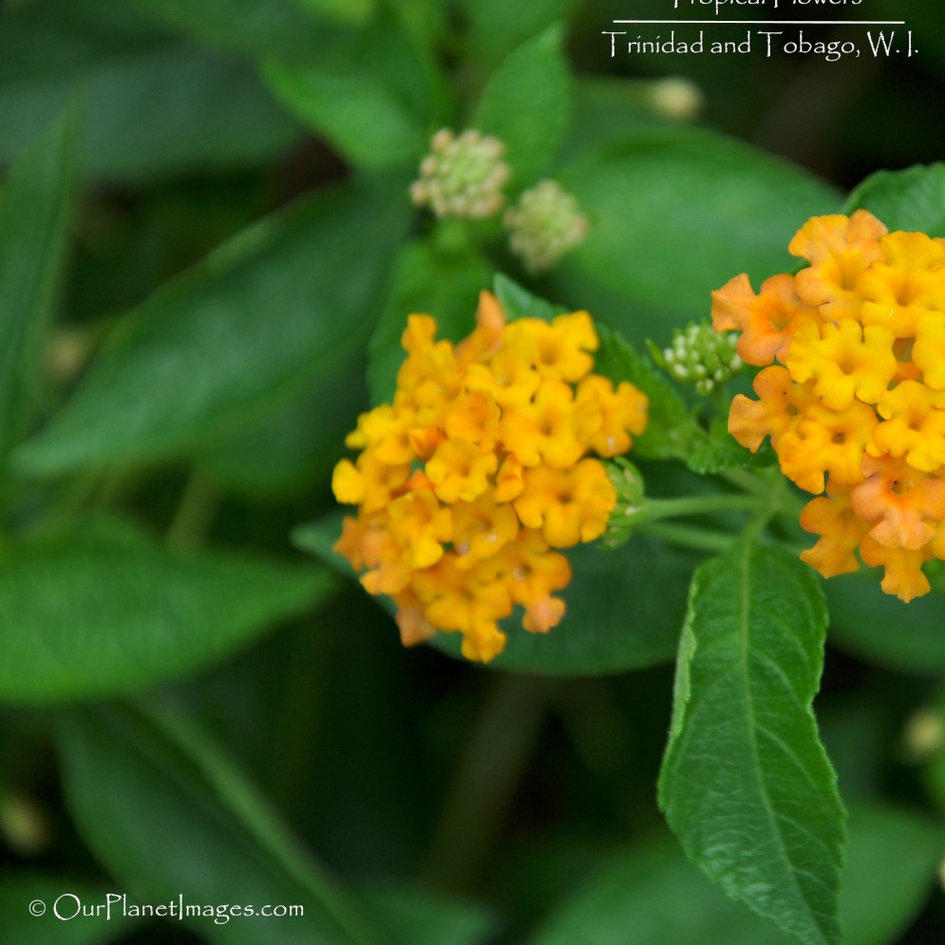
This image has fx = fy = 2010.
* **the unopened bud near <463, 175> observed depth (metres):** 0.212
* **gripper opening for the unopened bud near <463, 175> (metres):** 0.010
